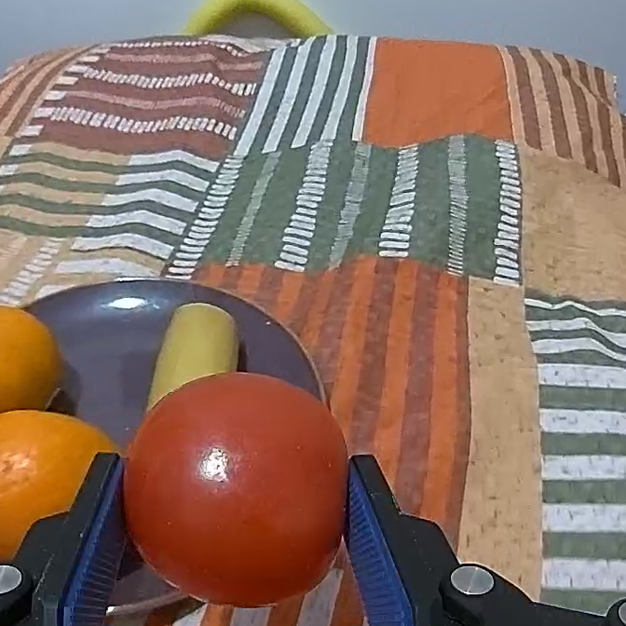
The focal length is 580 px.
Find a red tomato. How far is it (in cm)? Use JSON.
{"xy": [238, 464], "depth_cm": 9.9}
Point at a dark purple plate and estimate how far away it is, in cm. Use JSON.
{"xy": [109, 330], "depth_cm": 30.5}
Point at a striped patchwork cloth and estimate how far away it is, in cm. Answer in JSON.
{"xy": [445, 216], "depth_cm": 31.8}
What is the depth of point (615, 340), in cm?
25.9
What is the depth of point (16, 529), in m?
0.170
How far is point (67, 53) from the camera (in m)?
0.562
